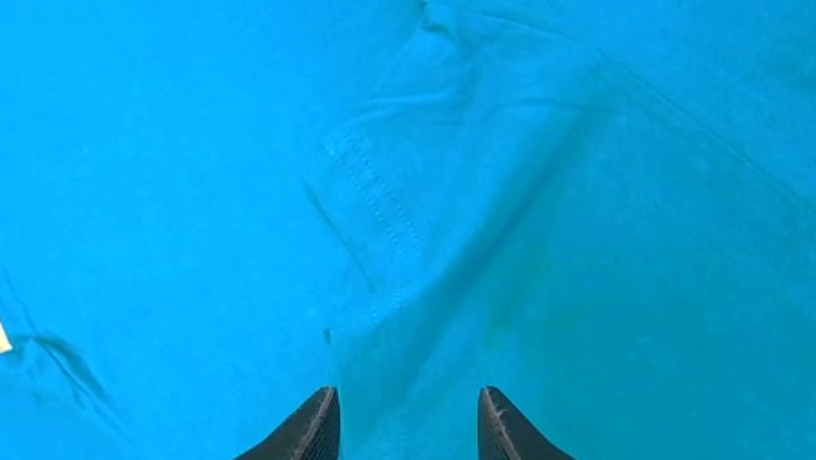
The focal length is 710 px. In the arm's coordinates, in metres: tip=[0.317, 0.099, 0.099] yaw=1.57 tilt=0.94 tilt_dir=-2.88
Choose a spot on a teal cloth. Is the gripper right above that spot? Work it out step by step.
Teal cloth: pixel (623, 145)
Spot straight below the gripper: (497, 378)
Gap right in the picture: about 0.039 m
Gap up in the picture: about 0.069 m
Picture right, in the arm's axes = (cos(yaw), sin(yaw)) = (cos(1.57), sin(1.57)) = (0.001, 1.000)
Picture up, in the arm's axes = (-sin(yaw), cos(yaw)) = (-1.000, 0.001)
Move = gap right * picture right + gap up * picture up = 0.039 * (0.001, 1.000) + 0.069 * (-1.000, 0.001) = (-0.069, 0.039) m
New position = tip + move = (0.317, 0.099) + (-0.069, 0.039) = (0.248, 0.138) m
Distance to move = sqrt((-0.069)^2 + 0.039^2) = 0.079 m
Lined up (within 0.02 m)? 0.079 >= 0.02, so no
